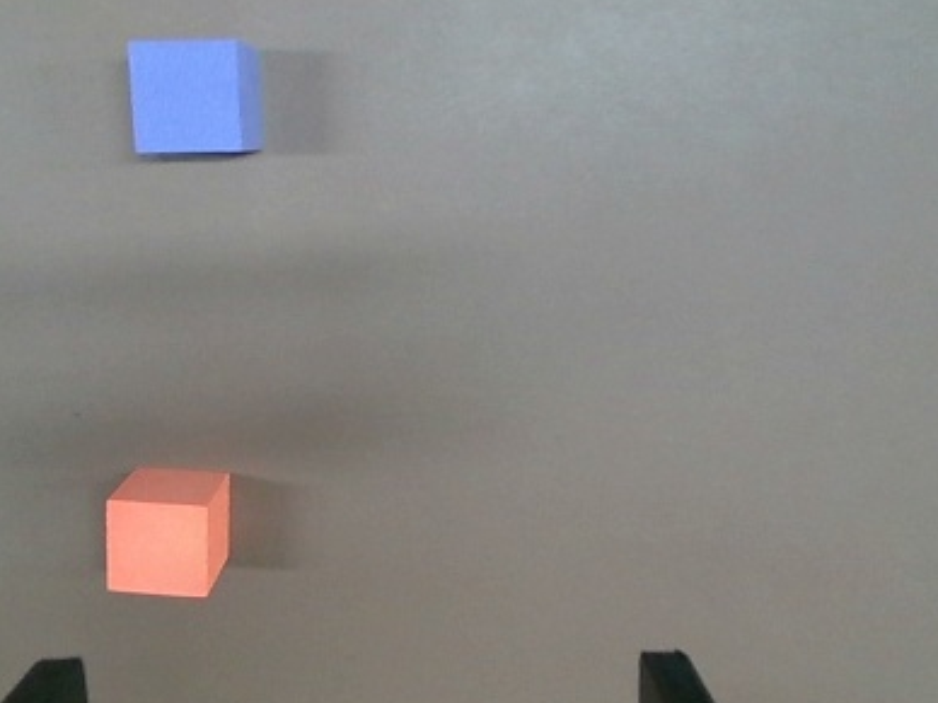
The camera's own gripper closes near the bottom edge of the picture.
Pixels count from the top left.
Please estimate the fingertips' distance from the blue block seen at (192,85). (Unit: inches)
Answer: 16.2 in
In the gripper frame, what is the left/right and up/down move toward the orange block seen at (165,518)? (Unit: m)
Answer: Left: 0.143 m; down: 0.100 m
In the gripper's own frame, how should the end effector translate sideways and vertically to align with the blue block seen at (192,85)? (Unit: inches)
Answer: Left: 4.5 in; up: 6.0 in
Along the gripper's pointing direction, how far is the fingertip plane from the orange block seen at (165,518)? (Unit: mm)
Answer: 394 mm
